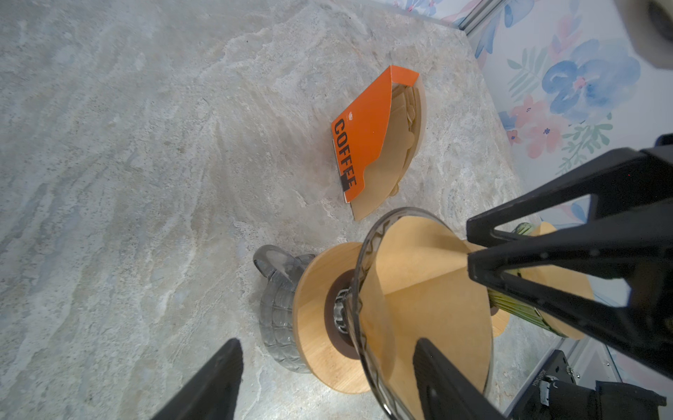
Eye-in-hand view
* **measured depth of pixel (322, 84) (m):** 0.361
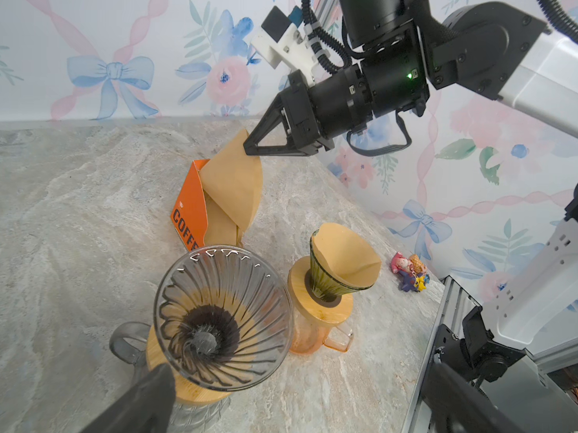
* **measured depth of pixel (511, 154) (m):** 0.584
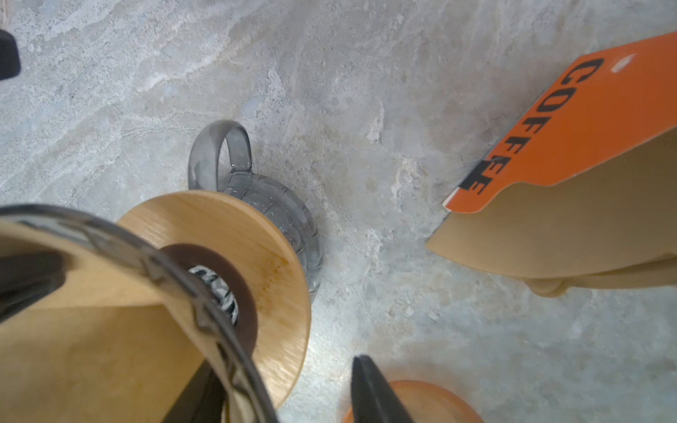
* **measured depth of pixel (238, 364) (m):** 0.062
